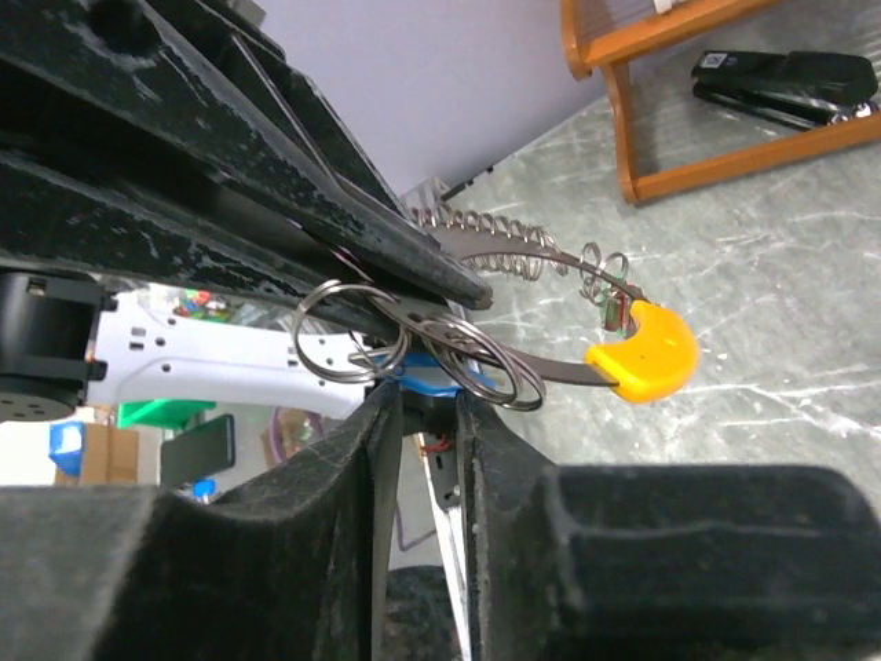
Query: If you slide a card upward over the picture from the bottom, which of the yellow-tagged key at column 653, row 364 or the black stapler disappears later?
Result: the black stapler
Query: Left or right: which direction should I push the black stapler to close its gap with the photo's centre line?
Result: left
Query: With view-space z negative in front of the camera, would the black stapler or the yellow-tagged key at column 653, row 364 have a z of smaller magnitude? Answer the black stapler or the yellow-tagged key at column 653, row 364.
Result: the yellow-tagged key
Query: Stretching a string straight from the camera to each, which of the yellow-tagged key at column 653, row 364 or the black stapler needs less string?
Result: the yellow-tagged key
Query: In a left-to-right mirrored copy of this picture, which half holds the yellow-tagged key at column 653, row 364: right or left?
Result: left
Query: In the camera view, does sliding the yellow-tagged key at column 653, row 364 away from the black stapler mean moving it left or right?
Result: left
